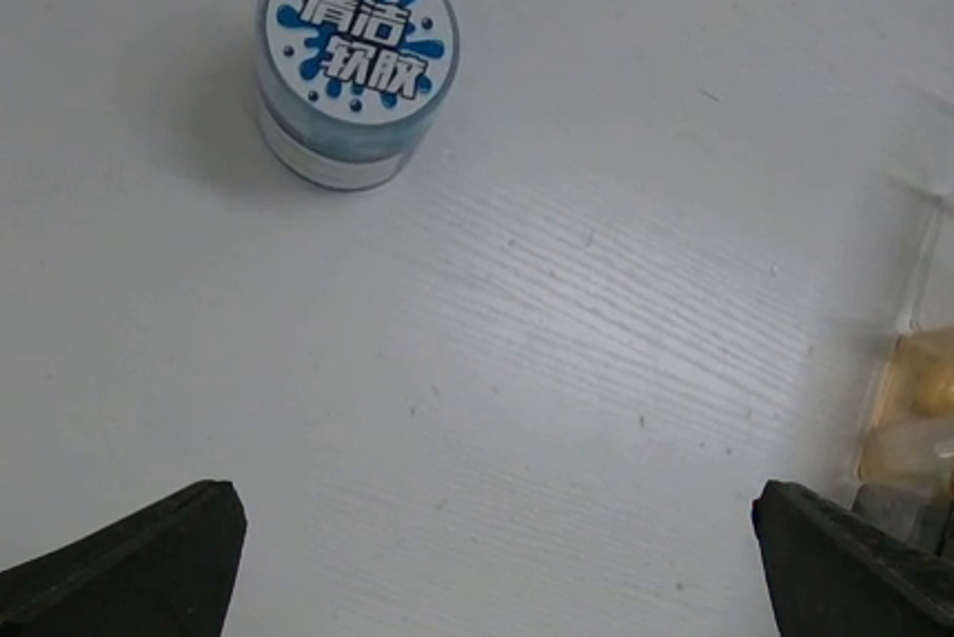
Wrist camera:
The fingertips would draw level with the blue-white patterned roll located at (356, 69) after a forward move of 0.170 metres.
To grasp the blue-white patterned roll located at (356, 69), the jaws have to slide left.
